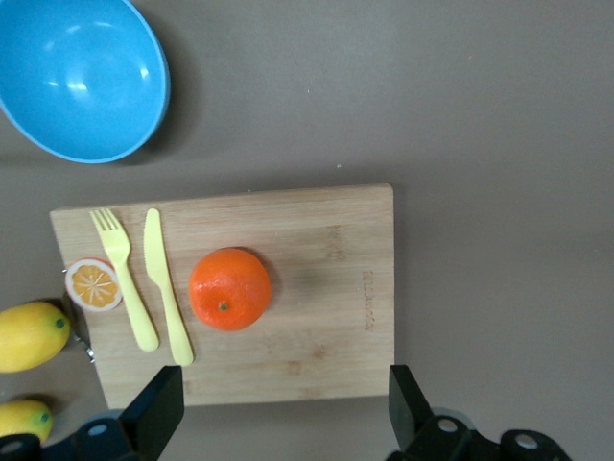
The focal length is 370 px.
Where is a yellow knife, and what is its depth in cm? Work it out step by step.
Position in the image: (168, 288)
Edges: (146, 215), (182, 366)
Apparent size = sqrt((182 - 146)^2 + (366 - 215)^2) = 155 px
Physical size: about 16.7 cm
Distance from the camera = focal length * physical size / apparent size = 370 * 16.7 / 155 = 39.9 cm
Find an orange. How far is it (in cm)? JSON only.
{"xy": [230, 288], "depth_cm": 32.0}
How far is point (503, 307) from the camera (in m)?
0.398
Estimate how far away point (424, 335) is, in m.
0.408
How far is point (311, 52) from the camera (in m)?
0.324
